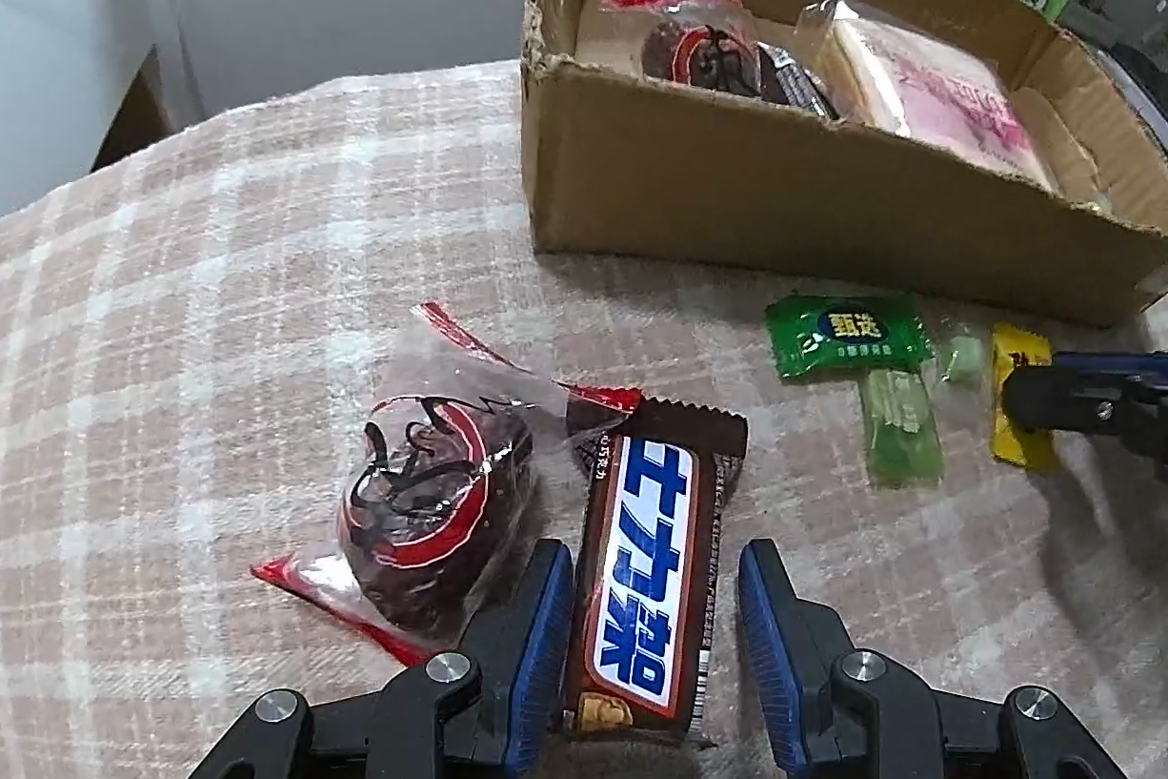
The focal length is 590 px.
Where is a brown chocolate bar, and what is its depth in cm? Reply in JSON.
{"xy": [643, 616], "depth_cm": 10.5}
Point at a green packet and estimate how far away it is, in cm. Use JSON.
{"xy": [817, 333], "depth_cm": 15.5}
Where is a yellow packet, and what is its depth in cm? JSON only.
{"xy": [1013, 444], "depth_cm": 16.1}
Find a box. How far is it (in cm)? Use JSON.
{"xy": [632, 165], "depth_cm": 12.5}
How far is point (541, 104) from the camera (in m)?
0.110
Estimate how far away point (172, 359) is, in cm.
12.2
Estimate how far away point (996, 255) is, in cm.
15.3
